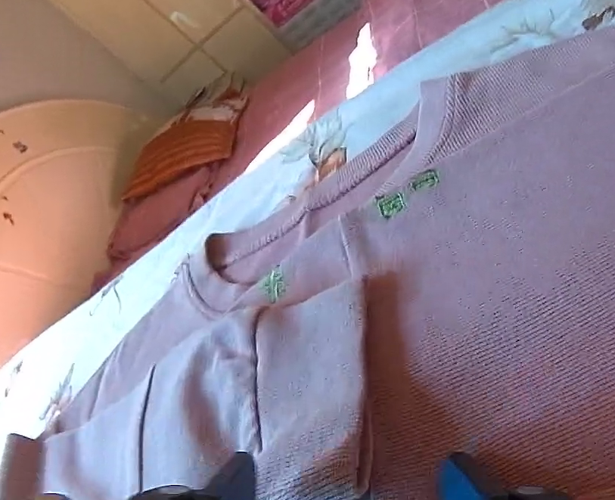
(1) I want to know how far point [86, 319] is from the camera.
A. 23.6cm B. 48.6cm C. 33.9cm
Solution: B. 48.6cm
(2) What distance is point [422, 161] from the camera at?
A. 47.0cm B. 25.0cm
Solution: B. 25.0cm
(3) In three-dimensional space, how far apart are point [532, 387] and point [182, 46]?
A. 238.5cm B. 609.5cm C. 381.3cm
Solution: A. 238.5cm
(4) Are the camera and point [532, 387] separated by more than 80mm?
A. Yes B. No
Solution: A. Yes
